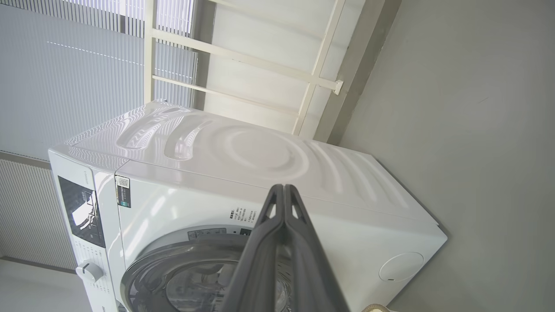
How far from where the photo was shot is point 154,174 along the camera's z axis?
363 millimetres

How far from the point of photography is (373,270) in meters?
0.451

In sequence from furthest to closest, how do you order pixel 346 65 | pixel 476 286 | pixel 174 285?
pixel 346 65
pixel 174 285
pixel 476 286

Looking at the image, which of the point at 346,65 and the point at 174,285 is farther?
the point at 346,65

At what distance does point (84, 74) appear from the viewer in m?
1.027

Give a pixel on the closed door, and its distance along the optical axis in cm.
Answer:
(174,259), 37.7 cm

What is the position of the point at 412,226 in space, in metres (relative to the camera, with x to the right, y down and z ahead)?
(0.261, 0.142, 0.410)

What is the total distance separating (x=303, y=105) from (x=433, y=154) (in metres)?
0.637

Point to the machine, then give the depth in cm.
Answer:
(259, 152), 52.0 cm

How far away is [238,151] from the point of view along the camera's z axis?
50.2 centimetres

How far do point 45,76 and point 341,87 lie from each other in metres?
1.471

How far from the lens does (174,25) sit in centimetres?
94.9

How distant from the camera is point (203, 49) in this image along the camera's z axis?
0.933 meters

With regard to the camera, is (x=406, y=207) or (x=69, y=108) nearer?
(x=406, y=207)

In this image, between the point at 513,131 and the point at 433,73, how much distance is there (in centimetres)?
27.6

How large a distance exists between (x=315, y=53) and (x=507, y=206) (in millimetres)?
924

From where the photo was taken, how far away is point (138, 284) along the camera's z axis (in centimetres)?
40.6

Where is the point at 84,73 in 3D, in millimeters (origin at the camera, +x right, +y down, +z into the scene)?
(-961, -399, 1025)

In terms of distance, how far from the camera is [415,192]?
54.7 cm
